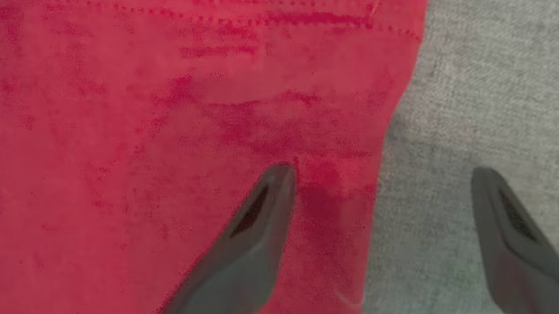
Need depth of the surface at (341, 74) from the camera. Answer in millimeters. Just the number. 104
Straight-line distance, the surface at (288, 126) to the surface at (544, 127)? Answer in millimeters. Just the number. 64
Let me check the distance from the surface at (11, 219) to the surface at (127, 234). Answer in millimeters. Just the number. 29
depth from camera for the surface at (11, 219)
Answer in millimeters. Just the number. 123
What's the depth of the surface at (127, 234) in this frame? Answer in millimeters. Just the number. 119
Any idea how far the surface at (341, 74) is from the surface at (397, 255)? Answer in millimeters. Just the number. 48
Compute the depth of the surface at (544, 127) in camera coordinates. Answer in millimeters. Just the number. 101
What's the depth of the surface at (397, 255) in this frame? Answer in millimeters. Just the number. 111
